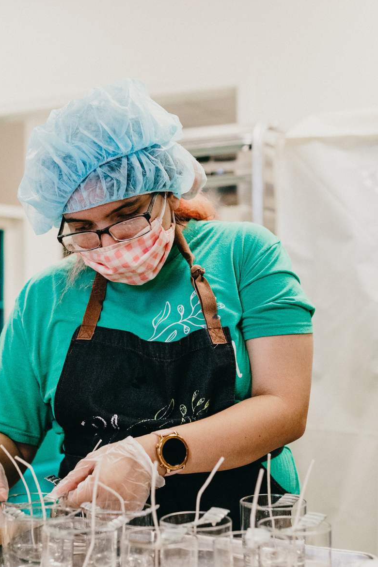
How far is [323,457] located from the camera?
2399 millimetres

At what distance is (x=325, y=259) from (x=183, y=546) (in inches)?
59.2

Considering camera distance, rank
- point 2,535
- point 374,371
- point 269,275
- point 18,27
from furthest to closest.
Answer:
1. point 18,27
2. point 374,371
3. point 269,275
4. point 2,535

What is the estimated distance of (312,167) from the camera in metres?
2.40

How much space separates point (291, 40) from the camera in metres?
2.94

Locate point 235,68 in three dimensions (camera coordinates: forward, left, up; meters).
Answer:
(3.04, -0.18, 0.85)

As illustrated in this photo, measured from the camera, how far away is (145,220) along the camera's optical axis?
5.27 feet

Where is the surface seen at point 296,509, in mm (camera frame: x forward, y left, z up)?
(1136, -153, -322)

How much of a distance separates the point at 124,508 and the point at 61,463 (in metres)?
0.44

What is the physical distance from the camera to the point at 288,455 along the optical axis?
174 cm

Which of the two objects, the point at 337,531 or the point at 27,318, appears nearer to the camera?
the point at 27,318

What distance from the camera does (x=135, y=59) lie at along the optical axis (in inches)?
127

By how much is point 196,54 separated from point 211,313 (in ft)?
5.90

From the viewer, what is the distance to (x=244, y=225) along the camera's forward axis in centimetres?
173

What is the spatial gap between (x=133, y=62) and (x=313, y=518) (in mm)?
2485

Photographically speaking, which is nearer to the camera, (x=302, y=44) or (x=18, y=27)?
(x=302, y=44)

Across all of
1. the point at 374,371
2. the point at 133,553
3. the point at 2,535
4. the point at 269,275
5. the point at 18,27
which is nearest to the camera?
the point at 133,553

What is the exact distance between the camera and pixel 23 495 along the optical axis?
1.37 meters

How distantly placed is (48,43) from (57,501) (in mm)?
2624

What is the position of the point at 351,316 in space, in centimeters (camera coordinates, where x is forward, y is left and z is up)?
(237, -49, -10)

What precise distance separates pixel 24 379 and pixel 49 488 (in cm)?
56

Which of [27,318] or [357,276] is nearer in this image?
[27,318]

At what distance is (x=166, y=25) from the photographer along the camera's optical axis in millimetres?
3166
